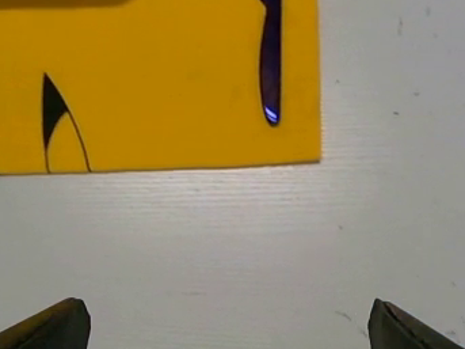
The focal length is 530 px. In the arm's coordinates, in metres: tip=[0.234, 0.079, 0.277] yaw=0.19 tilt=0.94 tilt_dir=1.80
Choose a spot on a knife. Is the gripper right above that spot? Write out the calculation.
Knife: pixel (269, 97)
Going straight down, the gripper lands at: (263, 293)
Error right in the picture ~ 0.005 m
Error up in the picture ~ 0.152 m
Picture right, in the arm's axes = (cos(yaw), sin(yaw)) = (cos(0.19), sin(0.19)) = (0.982, 0.189)
Picture up, in the arm's axes = (-sin(yaw), cos(yaw)) = (-0.189, 0.982)
Move = error right * picture right + error up * picture up = 0.005 * (0.982, 0.189) + 0.152 * (-0.189, 0.982) = (-0.024, 0.150) m
New position = tip + move = (0.234, 0.079) + (-0.024, 0.150) = (0.210, 0.229) m
Distance to move = sqrt((-0.024)**2 + 0.150**2) = 0.152 m
Lined up (within 0.02 m)? 0.152 >= 0.02, so no
